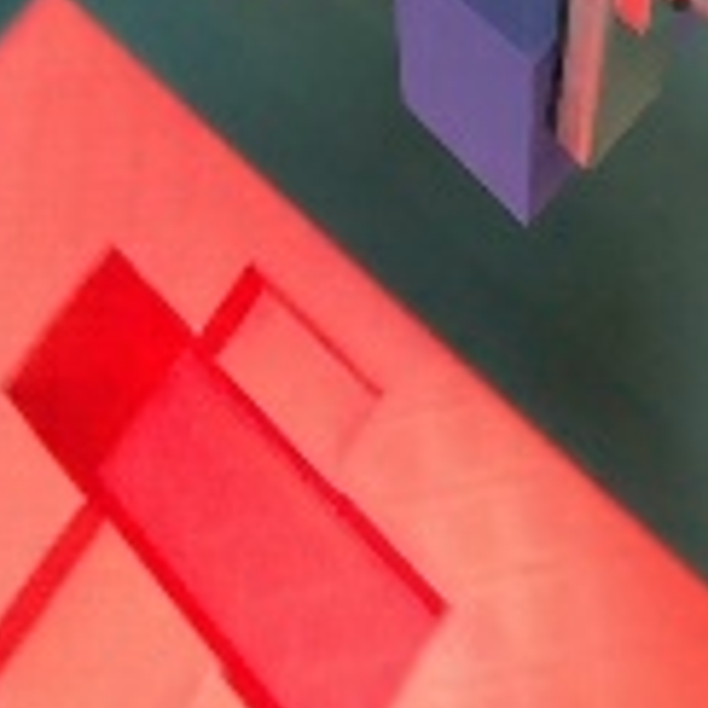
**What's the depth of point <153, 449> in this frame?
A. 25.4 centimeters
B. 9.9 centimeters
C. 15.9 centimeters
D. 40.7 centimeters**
A.

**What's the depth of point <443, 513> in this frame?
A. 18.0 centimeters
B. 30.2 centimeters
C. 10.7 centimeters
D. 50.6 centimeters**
A.

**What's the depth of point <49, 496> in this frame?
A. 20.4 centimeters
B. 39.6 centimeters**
A.

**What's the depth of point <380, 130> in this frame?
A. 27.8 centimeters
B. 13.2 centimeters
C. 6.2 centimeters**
A.

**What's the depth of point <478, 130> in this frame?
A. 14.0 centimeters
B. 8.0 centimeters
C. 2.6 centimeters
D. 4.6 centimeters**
A.

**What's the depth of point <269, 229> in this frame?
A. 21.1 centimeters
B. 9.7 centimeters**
A.

